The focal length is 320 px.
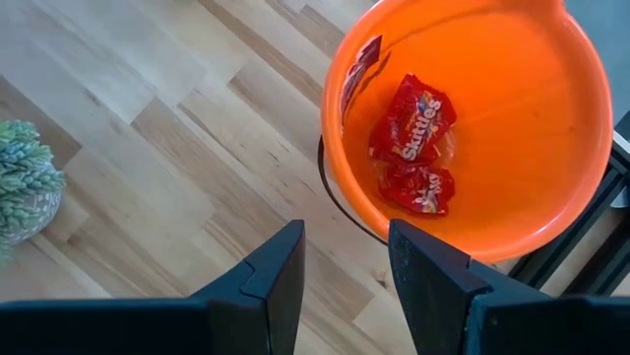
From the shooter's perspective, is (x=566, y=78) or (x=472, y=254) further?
(x=566, y=78)

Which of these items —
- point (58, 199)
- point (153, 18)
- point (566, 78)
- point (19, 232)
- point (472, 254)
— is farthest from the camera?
point (153, 18)

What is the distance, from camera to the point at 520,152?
0.770ft

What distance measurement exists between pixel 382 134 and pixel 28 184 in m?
0.285

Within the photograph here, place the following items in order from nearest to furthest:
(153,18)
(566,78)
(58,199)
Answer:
(566,78) → (58,199) → (153,18)

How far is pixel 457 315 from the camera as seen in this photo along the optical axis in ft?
0.208

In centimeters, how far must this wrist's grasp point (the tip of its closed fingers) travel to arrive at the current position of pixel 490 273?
4.9

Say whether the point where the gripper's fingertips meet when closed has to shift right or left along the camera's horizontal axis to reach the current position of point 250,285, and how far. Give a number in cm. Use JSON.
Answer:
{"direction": "left", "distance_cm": 2.4}

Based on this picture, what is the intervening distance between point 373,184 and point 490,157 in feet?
0.328

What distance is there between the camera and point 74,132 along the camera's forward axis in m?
0.303

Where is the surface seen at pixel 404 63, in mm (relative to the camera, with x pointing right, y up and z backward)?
(68, 94, -263)

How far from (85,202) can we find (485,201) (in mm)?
357

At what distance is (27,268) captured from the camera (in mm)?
298

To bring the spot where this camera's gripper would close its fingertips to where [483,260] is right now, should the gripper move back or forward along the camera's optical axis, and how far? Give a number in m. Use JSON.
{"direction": "forward", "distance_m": 0.065}

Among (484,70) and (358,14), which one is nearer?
(484,70)

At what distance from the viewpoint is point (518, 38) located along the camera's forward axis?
0.203 meters

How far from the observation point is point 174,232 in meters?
0.305

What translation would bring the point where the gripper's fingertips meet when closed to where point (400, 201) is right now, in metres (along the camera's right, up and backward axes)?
(0.054, -0.001, -0.155)

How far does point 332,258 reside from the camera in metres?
0.310

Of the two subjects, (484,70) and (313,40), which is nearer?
(484,70)

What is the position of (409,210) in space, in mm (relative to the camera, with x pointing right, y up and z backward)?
(70, -27, -257)

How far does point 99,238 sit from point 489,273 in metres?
0.343

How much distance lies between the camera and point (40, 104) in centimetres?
30.3

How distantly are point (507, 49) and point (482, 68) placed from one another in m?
0.027

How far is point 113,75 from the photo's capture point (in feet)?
1.005

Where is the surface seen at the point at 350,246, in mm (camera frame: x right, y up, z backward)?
(28, -67, -311)

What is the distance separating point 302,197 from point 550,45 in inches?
8.71
